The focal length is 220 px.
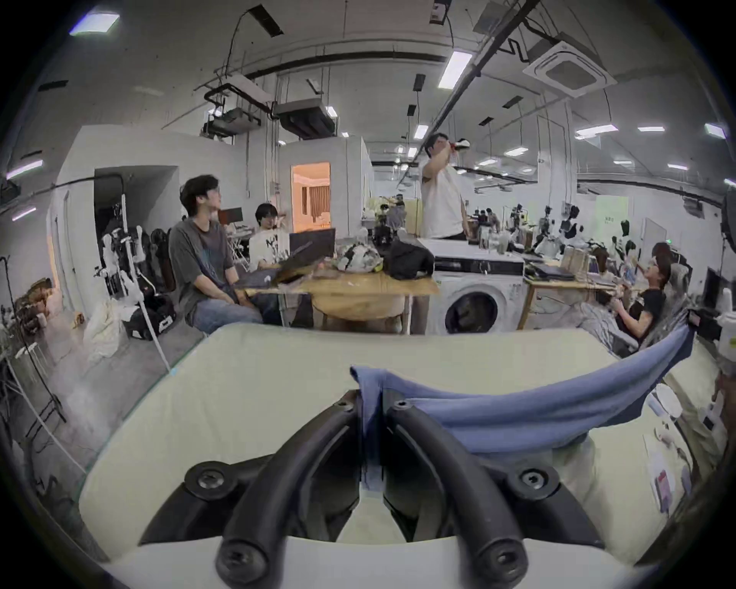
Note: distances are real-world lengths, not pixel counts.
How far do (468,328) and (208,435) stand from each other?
1.382 m

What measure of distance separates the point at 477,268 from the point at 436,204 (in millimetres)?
730

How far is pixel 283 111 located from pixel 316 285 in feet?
15.349

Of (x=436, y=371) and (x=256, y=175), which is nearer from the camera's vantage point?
(x=436, y=371)

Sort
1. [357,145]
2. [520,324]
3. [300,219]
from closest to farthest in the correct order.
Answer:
[520,324] → [357,145] → [300,219]

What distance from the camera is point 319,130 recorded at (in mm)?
4284

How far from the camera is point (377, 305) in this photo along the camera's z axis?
1.476 metres

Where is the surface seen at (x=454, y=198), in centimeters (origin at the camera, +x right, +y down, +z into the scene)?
(66.6, -75.3, 151.0)

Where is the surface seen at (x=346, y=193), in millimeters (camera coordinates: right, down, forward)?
(-573, -2703, 5381)

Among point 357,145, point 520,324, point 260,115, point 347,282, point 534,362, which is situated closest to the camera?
point 534,362

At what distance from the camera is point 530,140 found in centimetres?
434.7

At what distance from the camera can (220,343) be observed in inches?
30.56

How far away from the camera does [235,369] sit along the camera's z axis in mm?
643

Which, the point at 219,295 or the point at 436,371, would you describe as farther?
the point at 219,295

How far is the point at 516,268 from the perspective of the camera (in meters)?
1.069

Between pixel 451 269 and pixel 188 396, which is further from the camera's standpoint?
pixel 451 269

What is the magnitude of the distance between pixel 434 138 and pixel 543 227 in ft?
13.602

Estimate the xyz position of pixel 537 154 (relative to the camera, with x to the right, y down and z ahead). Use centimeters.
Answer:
(517.1, -431.8, 441.4)

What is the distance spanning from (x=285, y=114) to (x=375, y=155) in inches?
163.71

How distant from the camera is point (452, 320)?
125.3 cm

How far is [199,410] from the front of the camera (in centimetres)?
44.6

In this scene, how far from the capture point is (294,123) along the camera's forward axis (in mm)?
3638

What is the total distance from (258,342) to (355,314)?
0.664 metres
